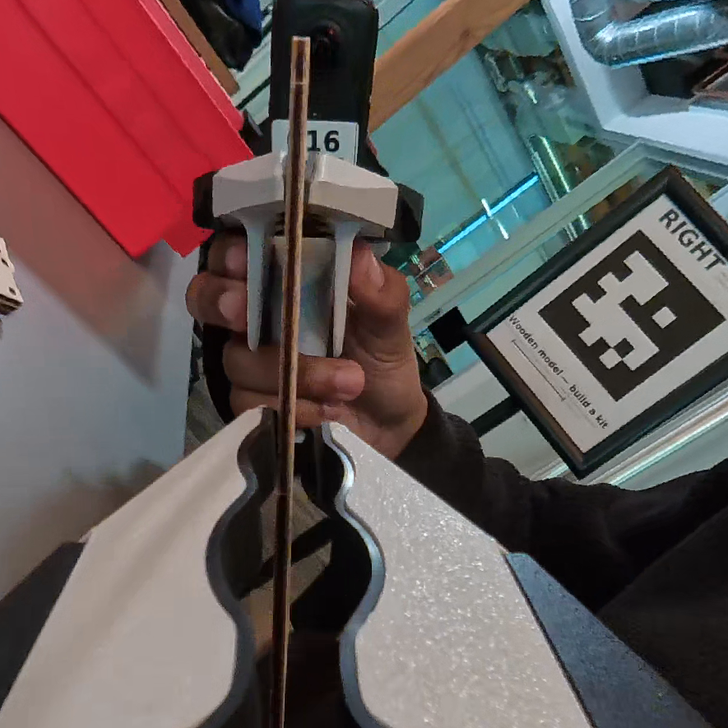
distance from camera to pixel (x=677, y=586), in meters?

0.337m

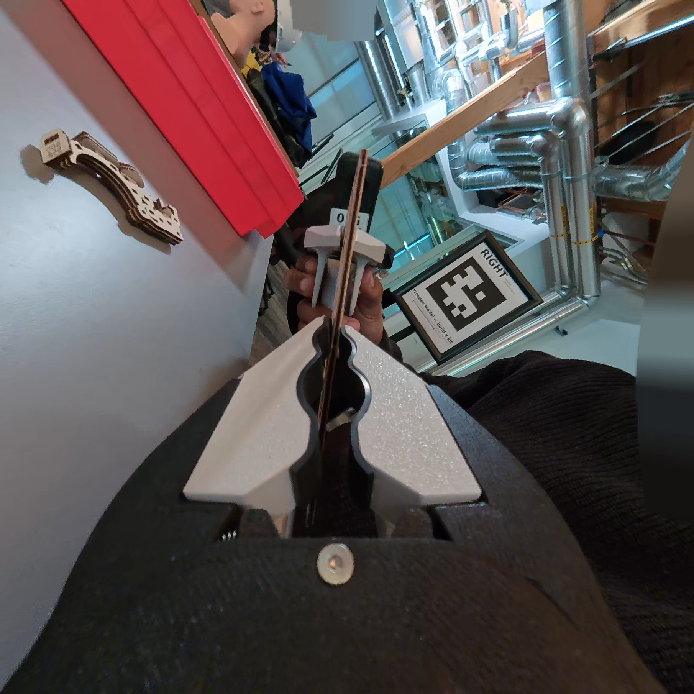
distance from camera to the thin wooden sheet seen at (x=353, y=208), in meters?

0.148m

